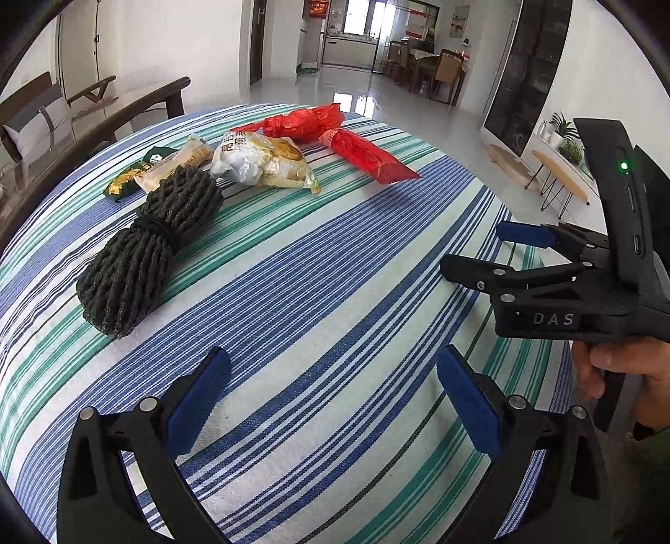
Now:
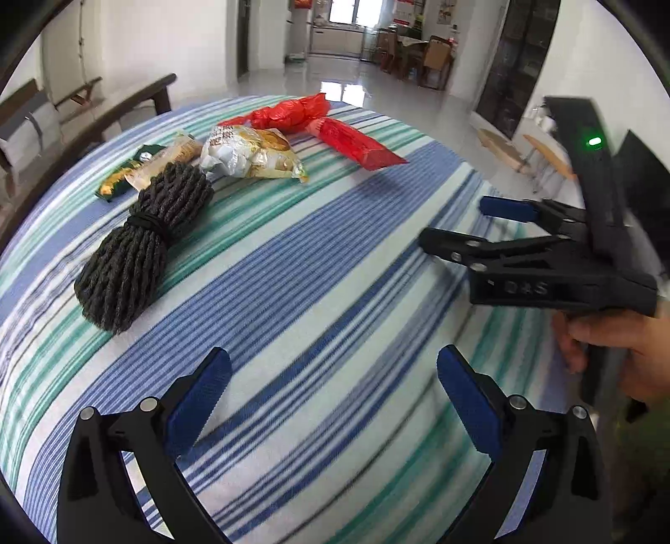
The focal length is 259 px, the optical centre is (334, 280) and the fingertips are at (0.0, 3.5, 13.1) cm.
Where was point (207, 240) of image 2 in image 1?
[216, 247]
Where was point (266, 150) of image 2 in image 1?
[278, 158]
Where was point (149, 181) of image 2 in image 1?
[158, 184]
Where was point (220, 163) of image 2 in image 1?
[232, 169]
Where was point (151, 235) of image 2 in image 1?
[158, 239]
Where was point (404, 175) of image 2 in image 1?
[417, 190]
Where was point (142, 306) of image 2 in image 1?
[145, 311]
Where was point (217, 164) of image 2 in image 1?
[228, 170]
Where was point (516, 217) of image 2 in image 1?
[535, 242]
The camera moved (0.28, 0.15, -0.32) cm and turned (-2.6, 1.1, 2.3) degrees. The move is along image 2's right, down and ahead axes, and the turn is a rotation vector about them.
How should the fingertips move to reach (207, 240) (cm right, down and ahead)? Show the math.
In image 1: (216, 247)
Lens distortion: small
Corrected for the turn = (216, 247) rotated by (2.6, -1.1, -2.3) degrees = (208, 240)
Parallax in x = 208 - 207 = 1 px, too small to triangulate
Depth ~ 15.6 cm
Right of the camera ~ -8.4 cm
Down from the camera ~ -2.7 cm
Offset = (right, down, depth) - fingertips = (-8.4, -2.7, 15.6) - (0.0, 3.5, 13.1) = (-8.4, -6.2, 2.5) cm
Between the fingers? no
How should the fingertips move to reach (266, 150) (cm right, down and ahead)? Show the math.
In image 1: (278, 158)
Lens distortion: too large to triangulate
Depth ~ 17.3 cm
Right of the camera ~ -5.1 cm
Down from the camera ~ -9.9 cm
Offset = (right, down, depth) - fingertips = (-5.1, -9.9, 17.3) - (0.0, 3.5, 13.1) = (-5.1, -13.4, 4.2) cm
Between the fingers? no
